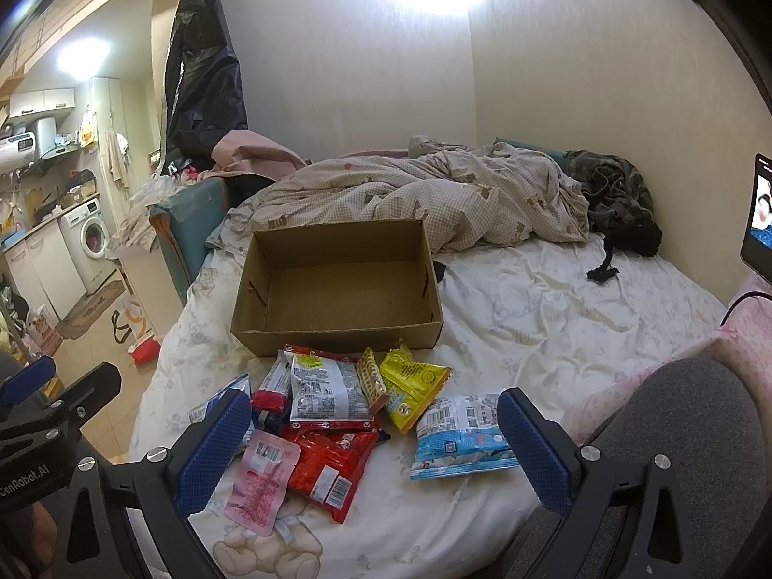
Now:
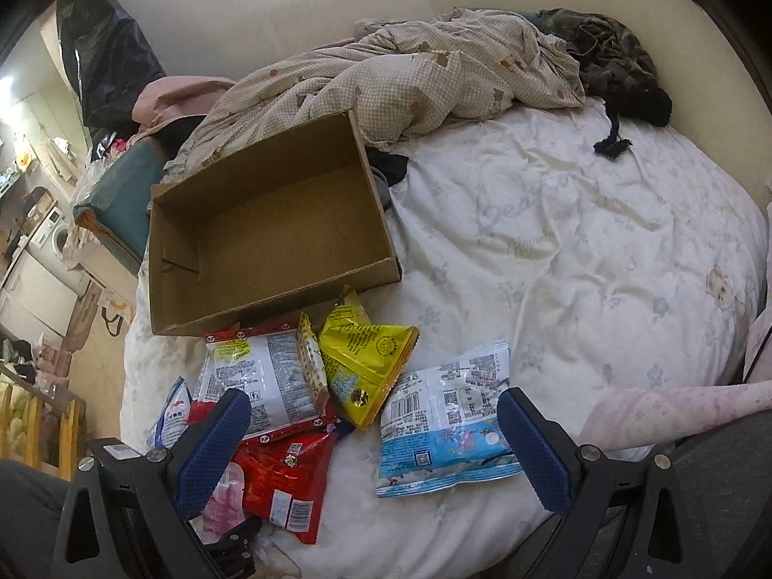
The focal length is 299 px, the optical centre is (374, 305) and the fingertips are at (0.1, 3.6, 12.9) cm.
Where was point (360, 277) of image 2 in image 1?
[411, 334]
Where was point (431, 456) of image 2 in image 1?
[456, 446]
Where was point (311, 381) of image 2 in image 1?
[373, 390]
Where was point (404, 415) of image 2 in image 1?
[437, 420]
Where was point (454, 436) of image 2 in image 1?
[472, 434]
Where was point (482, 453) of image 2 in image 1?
[492, 446]
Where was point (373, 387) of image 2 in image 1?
[415, 403]
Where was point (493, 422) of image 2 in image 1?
[498, 428]
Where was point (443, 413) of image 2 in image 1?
[465, 420]
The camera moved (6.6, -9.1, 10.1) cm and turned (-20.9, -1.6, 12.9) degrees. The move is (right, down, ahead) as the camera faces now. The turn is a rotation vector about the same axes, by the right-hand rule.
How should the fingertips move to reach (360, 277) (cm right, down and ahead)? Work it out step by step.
Same point in image 1: (411, 334)
Lens distortion: small
With the camera's turn undone = (411, 334) rotated by (20.9, 1.6, -12.9) degrees = (414, 213)
Parallax in y = 213 - 277 = -64 px
Pixels from centre = 213 - 305 = -92 px
Depth = (focal length · move down - pixels from centre · move ahead) / parallax = (299 · (-9.1) - (-92) · 10.1) / (-64) = (-2720.9 - (-929.2)) / (-64) = -1791.7 / (-64) = 28.0 cm
Right of the camera = (x - centre x) · depth / focal length = (360 - 374) · 28.0 / 299 = -1.3 cm
Down from the camera = (y - centre y) · depth / focal length = (277 - 305) · 28.0 / 299 = -2.6 cm
Offset = (right, down, depth) - fingertips = (-1.3, -2.6, 28.0) - (0.1, 3.6, 12.9) = (-1.4, -6.2, 15.1) cm
Between the fingers? no
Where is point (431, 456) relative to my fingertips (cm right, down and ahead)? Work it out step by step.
Same point in image 1: (456, 446)
Lens distortion: large, but it has little effect on this depth
With the camera's turn undone = (456, 446) rotated by (20.9, 1.6, -12.9) degrees = (473, 309)
Parallax in y = 309 - 456 = -147 px
Pixels from centre = 309 - 305 = 4 px
Depth = (focal length · move down - pixels from centre · move ahead) / parallax = (299 · (-9.1) - 4 · 10.1) / (-147) = (-2720.9 - 40.4) / (-147) = -2761.3 / (-147) = 18.8 cm
Right of the camera ≈ 4.0 cm
Down from the camera ≈ 10.6 cm
Offset = (right, down, depth) - fingertips = (4.0, 10.6, 18.8) - (0.1, 3.6, 12.9) = (3.9, 7.0, 5.9) cm
Between the fingers? no
